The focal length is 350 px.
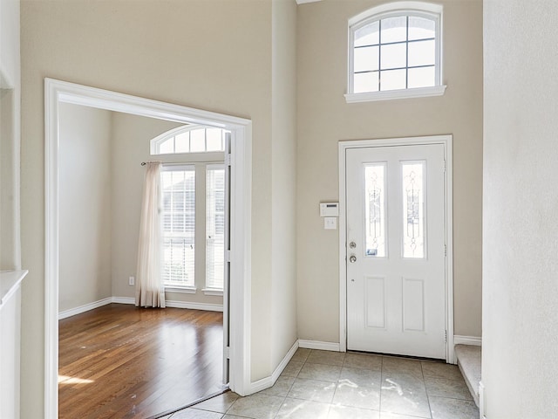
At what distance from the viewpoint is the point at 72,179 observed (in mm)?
5039

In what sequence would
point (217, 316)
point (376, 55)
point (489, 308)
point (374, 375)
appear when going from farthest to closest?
point (217, 316), point (376, 55), point (374, 375), point (489, 308)

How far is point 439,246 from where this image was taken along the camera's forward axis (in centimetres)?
348

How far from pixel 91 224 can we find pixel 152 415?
11.8 feet

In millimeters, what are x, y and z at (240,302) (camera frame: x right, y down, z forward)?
(-314, 752, 2859)

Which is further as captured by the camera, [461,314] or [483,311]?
[461,314]

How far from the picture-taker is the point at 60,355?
357 centimetres

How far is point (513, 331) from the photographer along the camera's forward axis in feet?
5.57

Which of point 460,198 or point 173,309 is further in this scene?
point 173,309

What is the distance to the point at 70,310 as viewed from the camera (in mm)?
4957

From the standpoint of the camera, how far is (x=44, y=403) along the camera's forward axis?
1.92 m

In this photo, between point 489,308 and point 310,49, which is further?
point 310,49

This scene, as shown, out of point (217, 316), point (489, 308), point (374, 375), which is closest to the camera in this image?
point (489, 308)

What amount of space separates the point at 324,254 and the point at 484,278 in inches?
68.0

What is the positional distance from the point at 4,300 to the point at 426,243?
3322mm

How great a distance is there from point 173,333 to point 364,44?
3.98 metres

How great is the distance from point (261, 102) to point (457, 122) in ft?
6.39

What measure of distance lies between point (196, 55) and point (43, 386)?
7.57 feet

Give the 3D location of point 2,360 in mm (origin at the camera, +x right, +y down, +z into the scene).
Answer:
(-1261, 689, 1609)

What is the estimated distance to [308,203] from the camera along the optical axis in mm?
3822

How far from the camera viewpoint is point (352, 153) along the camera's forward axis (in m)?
3.70

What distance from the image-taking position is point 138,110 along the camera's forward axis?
7.71 ft

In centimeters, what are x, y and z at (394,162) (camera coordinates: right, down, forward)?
(117, -47, 359)
